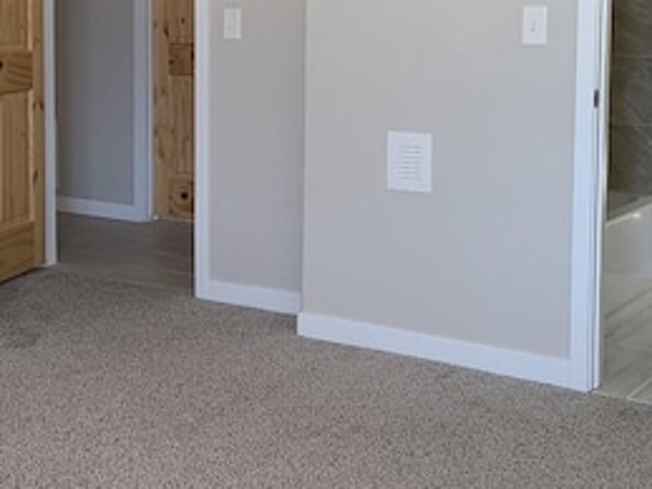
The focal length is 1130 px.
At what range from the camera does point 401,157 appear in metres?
3.96

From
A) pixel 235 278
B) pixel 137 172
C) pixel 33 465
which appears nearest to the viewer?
pixel 33 465

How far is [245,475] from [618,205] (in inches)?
104

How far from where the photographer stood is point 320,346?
412cm

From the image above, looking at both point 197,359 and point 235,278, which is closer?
point 197,359

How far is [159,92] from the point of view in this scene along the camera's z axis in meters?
6.39

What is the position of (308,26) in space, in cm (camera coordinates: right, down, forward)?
(-6, -79, 405)

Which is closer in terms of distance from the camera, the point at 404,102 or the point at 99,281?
the point at 404,102

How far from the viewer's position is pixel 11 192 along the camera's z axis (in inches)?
194

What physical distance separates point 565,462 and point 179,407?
1.09 meters

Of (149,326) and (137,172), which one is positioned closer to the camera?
(149,326)

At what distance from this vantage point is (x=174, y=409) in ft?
11.2

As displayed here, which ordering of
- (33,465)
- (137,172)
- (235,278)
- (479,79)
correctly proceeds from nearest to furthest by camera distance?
(33,465) → (479,79) → (235,278) → (137,172)

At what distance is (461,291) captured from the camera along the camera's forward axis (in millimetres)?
3937

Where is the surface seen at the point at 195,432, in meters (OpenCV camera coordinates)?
(-0.37, 0.53, 3.24)

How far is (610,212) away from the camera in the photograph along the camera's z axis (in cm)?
482

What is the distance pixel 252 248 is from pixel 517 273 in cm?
120

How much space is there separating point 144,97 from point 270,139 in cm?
208

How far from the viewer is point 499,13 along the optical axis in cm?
371

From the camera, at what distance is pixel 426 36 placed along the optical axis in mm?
3845

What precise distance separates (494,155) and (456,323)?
0.59 meters

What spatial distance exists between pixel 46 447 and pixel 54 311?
4.73 ft

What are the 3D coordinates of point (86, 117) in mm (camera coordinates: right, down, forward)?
(-1418, -750, 6552)
